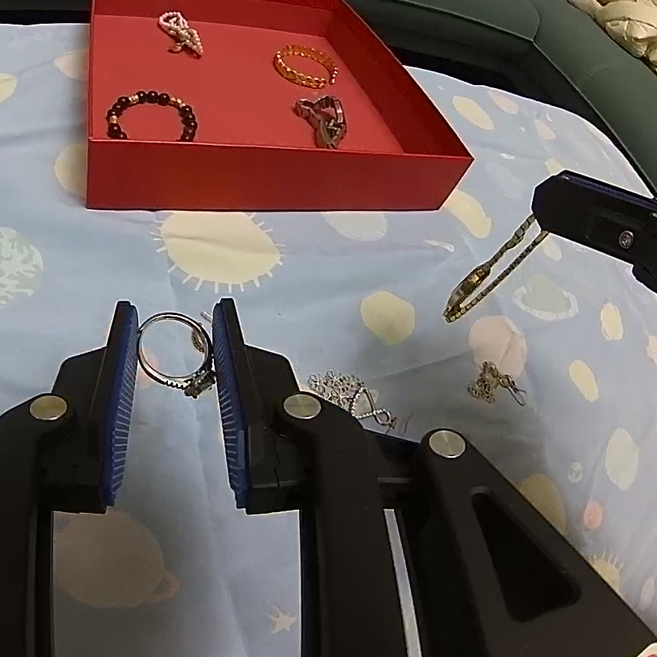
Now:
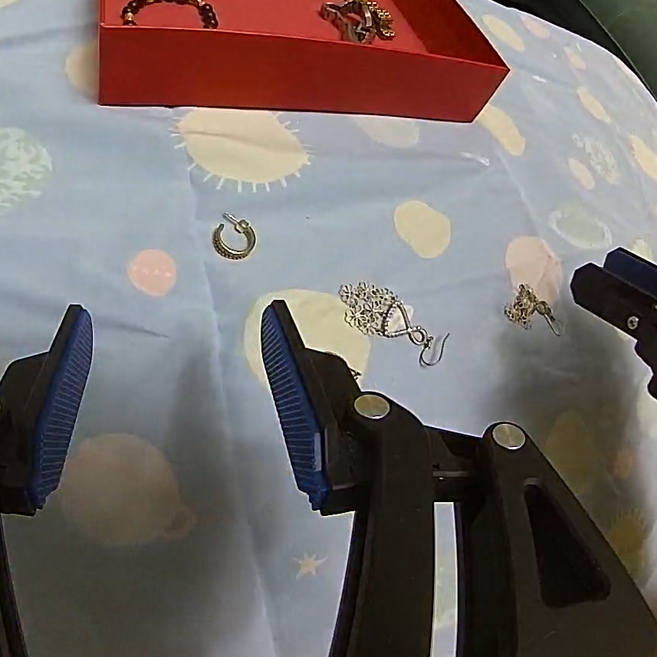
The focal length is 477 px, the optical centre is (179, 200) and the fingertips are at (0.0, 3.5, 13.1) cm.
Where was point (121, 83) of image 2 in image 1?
[107, 188]
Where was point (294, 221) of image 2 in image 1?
[266, 317]
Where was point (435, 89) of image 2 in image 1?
[402, 183]
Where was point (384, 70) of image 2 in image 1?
[354, 170]
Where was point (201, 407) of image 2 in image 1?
[181, 485]
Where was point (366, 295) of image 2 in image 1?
[334, 383]
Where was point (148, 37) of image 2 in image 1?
[133, 149]
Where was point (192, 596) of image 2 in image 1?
[178, 650]
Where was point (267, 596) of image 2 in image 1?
[247, 651]
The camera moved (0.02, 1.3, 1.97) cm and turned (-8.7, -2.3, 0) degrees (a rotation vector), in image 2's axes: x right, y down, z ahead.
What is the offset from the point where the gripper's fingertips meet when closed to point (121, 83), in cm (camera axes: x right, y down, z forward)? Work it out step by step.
Match in image 1: (107, 188)
Lens distortion: too large to triangulate
Estimated depth: about 22.0 cm
Right of the camera: about -2.7 cm
Down from the camera: about -5.6 cm
Offset = (right, down, depth) - fingertips = (-2.7, -5.6, 22.0) - (0.0, 3.5, 13.1) = (-2.7, -9.1, 8.9) cm
Would closing now pinch that exact spot? no
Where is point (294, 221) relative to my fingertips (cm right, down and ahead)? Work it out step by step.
Match in image 1: (266, 317)
Lens distortion: too large to triangulate
Estimated depth: about 20.8 cm
Right of the camera = (x - centre x) * depth / focal length = (294 - 179) * 20.8 / 477 = 5.0 cm
Down from the camera = (y - centre y) * depth / focal length = (221 - 200) * 20.8 / 477 = 0.9 cm
Offset = (right, down, depth) - fingertips = (5.0, 0.9, 20.8) - (0.0, 3.5, 13.1) = (5.0, -2.6, 7.7) cm
Would closing now pinch that exact spot? no
